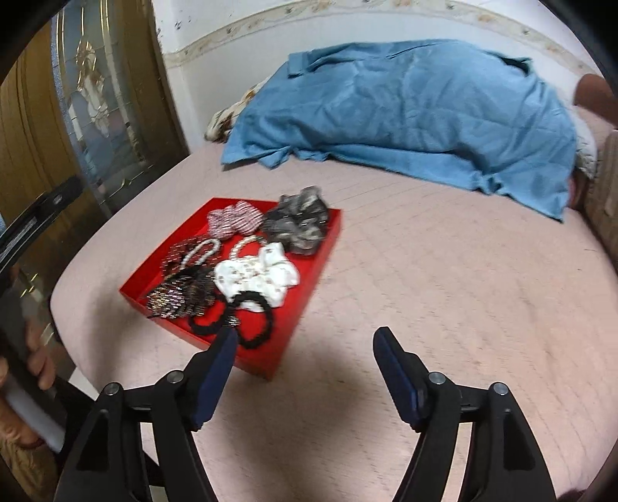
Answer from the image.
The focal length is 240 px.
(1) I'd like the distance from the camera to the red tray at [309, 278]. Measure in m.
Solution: 0.244m
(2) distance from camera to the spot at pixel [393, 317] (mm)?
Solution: 234mm
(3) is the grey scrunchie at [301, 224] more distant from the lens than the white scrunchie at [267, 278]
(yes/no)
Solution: yes
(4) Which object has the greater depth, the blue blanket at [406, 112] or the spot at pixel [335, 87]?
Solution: the spot at pixel [335, 87]
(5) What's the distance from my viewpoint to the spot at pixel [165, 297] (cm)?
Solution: 20.6cm
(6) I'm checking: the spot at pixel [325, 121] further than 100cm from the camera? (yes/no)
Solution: no
